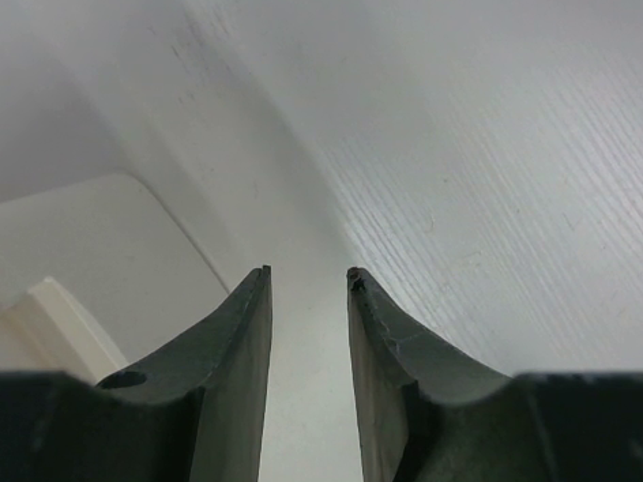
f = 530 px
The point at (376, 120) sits 30 cm from the camera.
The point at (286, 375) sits 38 cm from the camera.
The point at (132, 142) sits 35 cm from the camera.
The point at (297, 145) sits 32 cm from the camera.
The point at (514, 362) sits 32 cm from the camera.
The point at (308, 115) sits 31 cm from the camera.
